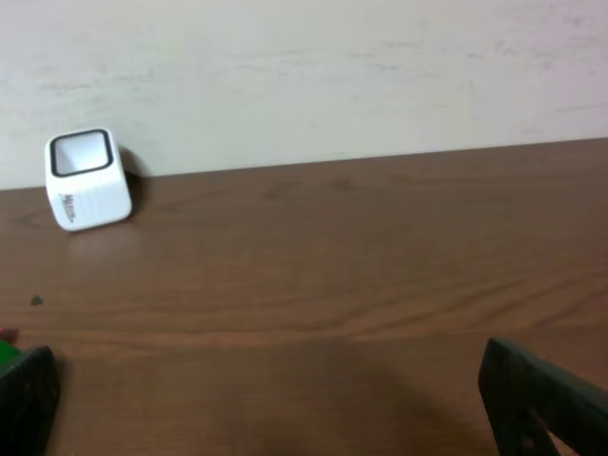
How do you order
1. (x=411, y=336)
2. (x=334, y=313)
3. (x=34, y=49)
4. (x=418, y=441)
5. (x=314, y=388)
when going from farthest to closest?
(x=34, y=49), (x=334, y=313), (x=411, y=336), (x=314, y=388), (x=418, y=441)

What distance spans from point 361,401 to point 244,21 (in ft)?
1.454

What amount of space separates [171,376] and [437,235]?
28.3 centimetres

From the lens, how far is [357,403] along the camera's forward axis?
26.9cm

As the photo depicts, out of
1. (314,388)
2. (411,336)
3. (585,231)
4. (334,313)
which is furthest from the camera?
(585,231)

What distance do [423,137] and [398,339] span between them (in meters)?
0.368

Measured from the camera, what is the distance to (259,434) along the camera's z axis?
0.251 metres

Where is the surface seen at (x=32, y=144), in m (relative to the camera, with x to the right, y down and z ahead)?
(-0.384, -0.118, 0.555)

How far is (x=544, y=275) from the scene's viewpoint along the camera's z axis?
0.371 metres

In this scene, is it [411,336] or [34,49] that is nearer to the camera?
[411,336]

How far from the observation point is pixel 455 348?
30.5 centimetres

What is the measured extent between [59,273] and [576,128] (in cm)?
68.3

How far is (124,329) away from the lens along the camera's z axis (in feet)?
1.084

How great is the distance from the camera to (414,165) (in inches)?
22.69

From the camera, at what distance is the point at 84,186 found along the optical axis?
445 mm

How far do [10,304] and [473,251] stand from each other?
432 millimetres

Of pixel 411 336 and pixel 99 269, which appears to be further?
pixel 99 269

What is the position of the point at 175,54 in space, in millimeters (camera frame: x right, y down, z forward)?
(-162, -219, 514)

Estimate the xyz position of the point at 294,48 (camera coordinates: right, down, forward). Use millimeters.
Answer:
(-13, -225, 523)

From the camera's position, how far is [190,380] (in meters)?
0.286

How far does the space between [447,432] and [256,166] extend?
435 mm

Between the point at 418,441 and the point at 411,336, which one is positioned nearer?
the point at 418,441

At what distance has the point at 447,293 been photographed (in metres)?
0.355
